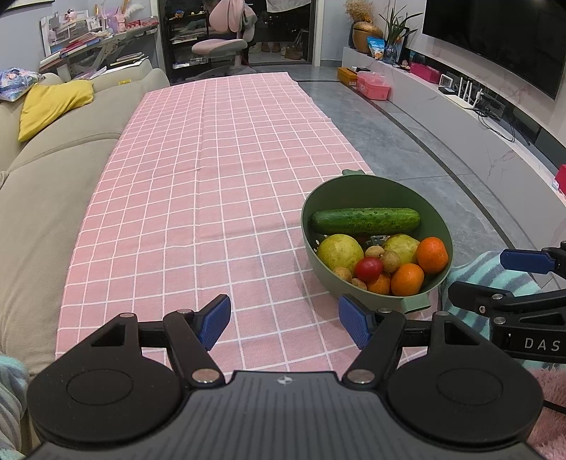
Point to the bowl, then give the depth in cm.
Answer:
(357, 187), 36.6 cm

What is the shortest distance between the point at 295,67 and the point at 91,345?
3148mm

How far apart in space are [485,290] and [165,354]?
0.319 meters

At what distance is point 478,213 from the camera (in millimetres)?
1041

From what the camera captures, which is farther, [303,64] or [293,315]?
[303,64]

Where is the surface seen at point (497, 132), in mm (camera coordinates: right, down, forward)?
(1216, -595, 1049)

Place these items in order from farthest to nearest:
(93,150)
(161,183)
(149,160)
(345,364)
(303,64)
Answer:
(303,64) → (93,150) → (149,160) → (161,183) → (345,364)

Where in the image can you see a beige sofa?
(42,184)

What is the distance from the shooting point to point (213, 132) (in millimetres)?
604

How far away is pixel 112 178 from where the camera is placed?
0.492 m

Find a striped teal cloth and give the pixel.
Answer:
(495,268)

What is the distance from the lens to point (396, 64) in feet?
5.885

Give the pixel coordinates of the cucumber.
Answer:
(364, 220)

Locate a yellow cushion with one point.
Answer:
(53, 103)

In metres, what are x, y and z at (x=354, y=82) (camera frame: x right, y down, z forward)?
(0.636, -1.395, 2.046)

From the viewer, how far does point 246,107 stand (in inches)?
27.90

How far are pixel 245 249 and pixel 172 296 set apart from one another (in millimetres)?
122

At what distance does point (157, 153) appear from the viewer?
21.58 inches

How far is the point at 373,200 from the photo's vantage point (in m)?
0.373

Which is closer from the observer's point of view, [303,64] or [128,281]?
[128,281]

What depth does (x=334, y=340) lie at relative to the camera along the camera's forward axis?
11.41 inches

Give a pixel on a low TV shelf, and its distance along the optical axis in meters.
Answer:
[477,134], 1.162 meters

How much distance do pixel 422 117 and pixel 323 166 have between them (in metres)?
1.600
